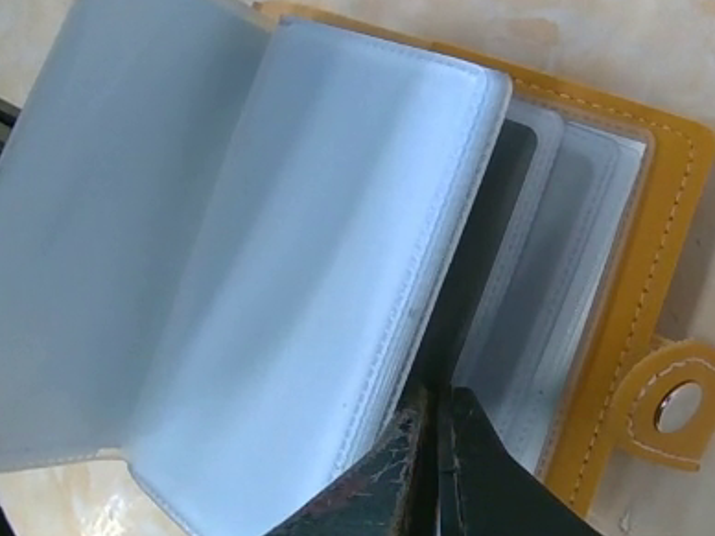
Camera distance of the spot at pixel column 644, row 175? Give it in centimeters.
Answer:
Roughly 13.6 centimeters.
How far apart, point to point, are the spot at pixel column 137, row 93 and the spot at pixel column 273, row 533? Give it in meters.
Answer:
Roughly 0.095 meters.
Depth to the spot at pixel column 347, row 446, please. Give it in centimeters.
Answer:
Roughly 13.4 centimeters.
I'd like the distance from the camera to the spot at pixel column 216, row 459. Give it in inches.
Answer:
Roughly 6.0 inches.
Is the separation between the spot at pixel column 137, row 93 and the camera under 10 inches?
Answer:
Yes.
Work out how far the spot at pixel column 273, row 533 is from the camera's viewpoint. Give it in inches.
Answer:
Roughly 3.3 inches.
